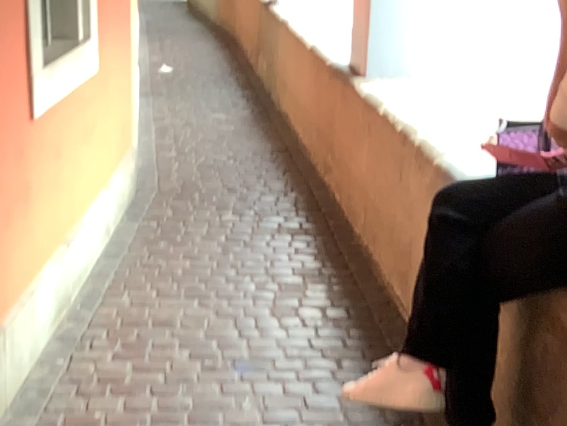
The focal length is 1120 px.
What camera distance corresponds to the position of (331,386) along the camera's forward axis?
335cm

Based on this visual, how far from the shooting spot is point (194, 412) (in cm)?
315

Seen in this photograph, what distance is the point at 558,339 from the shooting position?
2.41 meters

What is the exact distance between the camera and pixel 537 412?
8.27 feet

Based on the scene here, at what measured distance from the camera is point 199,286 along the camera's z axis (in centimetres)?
423

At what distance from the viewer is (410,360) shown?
2.49m

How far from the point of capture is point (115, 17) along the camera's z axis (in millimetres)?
4840

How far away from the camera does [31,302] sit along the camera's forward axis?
335 centimetres

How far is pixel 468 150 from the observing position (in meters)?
4.26
